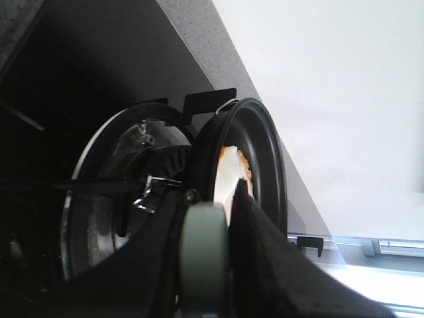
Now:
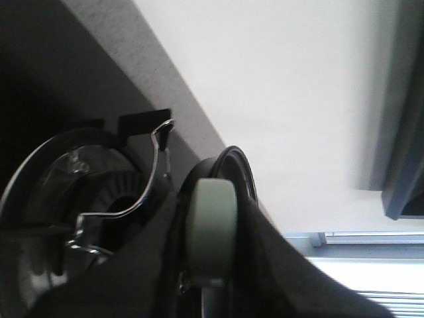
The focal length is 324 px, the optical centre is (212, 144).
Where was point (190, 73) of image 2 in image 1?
[252, 60]
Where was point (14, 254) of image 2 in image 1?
[87, 212]
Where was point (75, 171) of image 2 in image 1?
[143, 143]
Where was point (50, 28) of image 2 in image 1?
[128, 6]
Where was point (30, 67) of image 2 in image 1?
[109, 41]
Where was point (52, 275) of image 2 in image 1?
[116, 236]
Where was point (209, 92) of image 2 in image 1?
[269, 81]
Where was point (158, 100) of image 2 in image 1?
[219, 84]
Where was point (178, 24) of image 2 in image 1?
[245, 8]
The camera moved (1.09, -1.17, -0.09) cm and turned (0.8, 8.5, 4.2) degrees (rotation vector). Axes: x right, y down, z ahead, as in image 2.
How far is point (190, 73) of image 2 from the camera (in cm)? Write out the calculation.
In image 1: (252, 60)
Lens distortion: small
Corrected for the turn = (252, 60) rotated by (-0.8, -8.5, -4.2) degrees = (198, 64)
Parallax in y = 64 − 73 = -9 px, too small to triangulate
Estimated depth ≈ 48.1 cm
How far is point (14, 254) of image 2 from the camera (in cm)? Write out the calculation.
In image 1: (87, 212)
Lens distortion: small
Corrected for the turn = (87, 212) rotated by (-0.8, -8.5, -4.2) degrees = (34, 233)
Parallax in y = 233 − 254 = -21 px
Pixels from centre = 233 − 144 = 89 px
Depth = (focal length × move down − pixels from centre × move ahead) / parallax = (324 × (-1.17) − 89 × (-0.09)) / (-21) = (-379.08 − (-8.01)) / (-21) = -371.07 / (-21) = 17.7 cm
